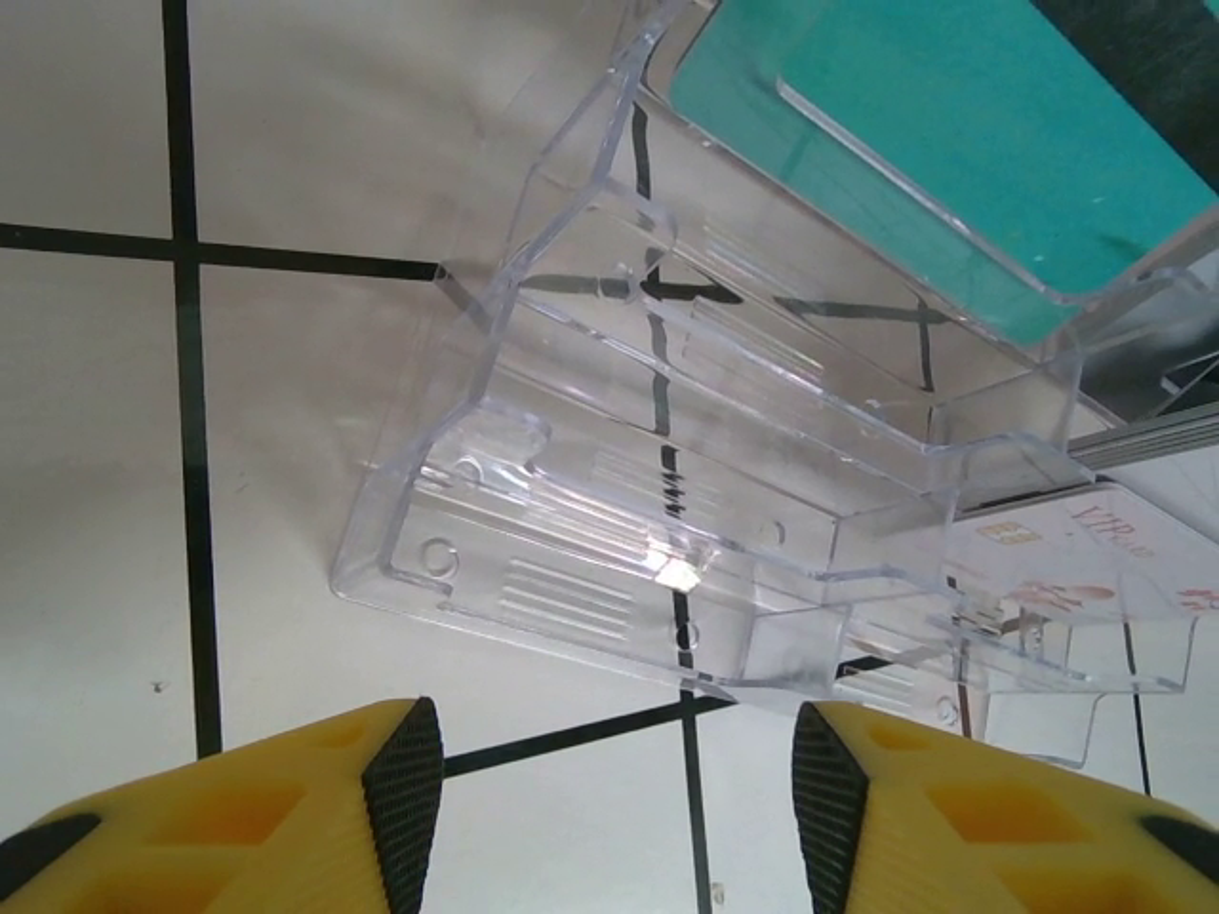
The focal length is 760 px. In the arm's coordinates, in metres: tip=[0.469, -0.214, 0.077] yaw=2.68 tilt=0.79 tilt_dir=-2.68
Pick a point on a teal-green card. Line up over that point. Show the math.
Teal-green card: pixel (953, 134)
Going straight down, the gripper lands at: (439, 673)
Gap right in the image ~ 0.043 m
Gap up in the image ~ 0.083 m
Image right, in the arm's axes = (cos(yaw), sin(yaw)) = (cos(2.68), sin(2.68)) = (-0.895, 0.445)
Image up, in the arm's axes = (-sin(yaw), cos(yaw)) = (-0.445, -0.895)
Move = gap right * image right + gap up * image up = 0.043 * (-0.895, 0.445) + 0.083 * (-0.445, -0.895) = (-0.075, -0.055) m
Goal = tip + move = (0.469, -0.214) + (-0.075, -0.055) = (0.394, -0.269) m
Length of the move = sqrt((-0.075)**2 + (-0.055)**2) = 0.093 m
Lined up already (within 0.02 m)? 0.093 >= 0.02, so no
